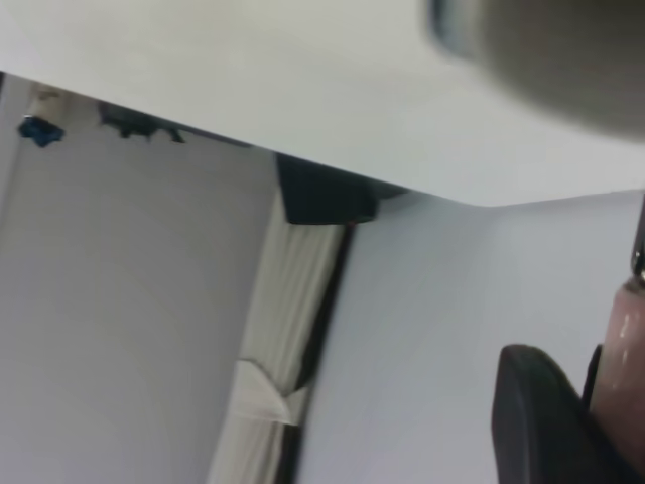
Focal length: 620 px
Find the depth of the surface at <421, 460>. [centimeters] 77.4
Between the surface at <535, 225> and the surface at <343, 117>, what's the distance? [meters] 0.276
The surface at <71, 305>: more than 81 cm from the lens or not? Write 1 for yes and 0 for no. 1
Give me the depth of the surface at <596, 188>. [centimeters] 51.2
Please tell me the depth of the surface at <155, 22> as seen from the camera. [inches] 15.0
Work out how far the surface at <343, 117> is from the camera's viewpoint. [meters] 0.483
